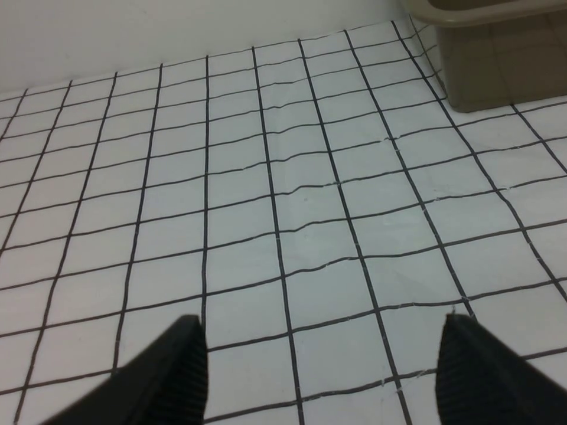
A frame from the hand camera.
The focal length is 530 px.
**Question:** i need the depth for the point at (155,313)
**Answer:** around 31.6cm

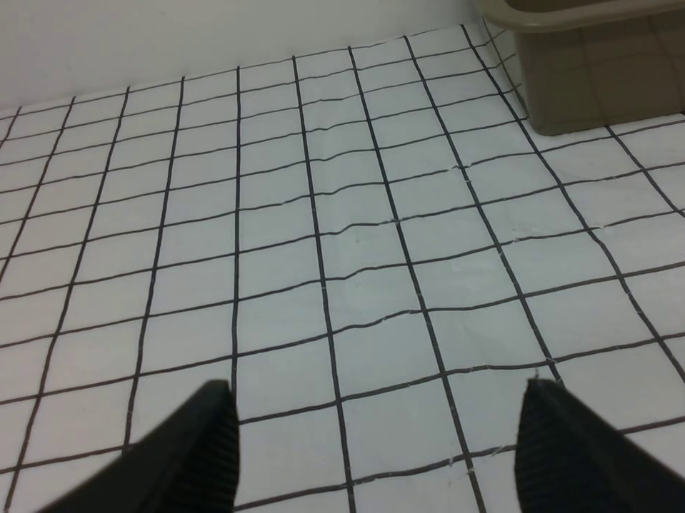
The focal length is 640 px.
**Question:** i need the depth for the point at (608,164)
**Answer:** around 38.4cm

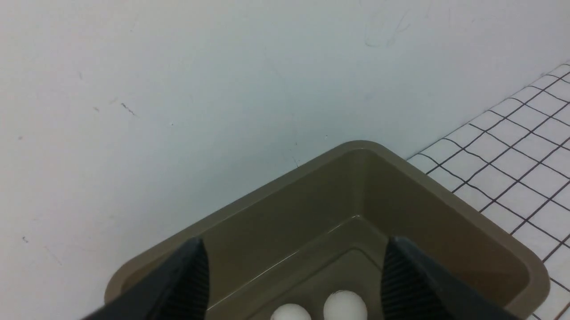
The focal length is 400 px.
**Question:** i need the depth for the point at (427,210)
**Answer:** around 40.5cm

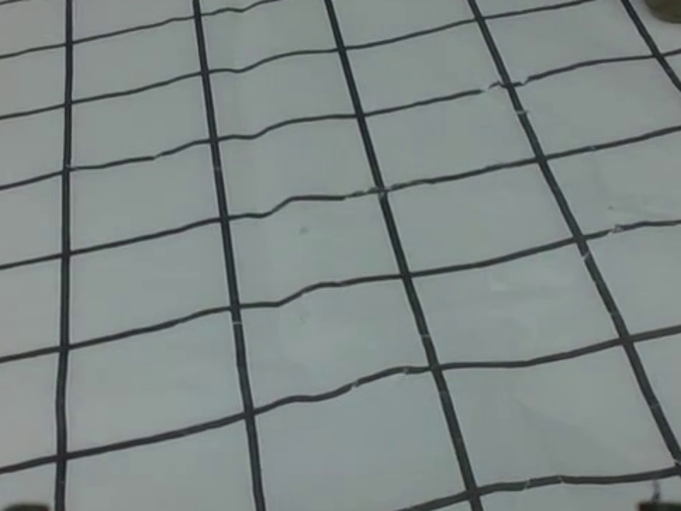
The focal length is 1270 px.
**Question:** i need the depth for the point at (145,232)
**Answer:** around 37.8cm

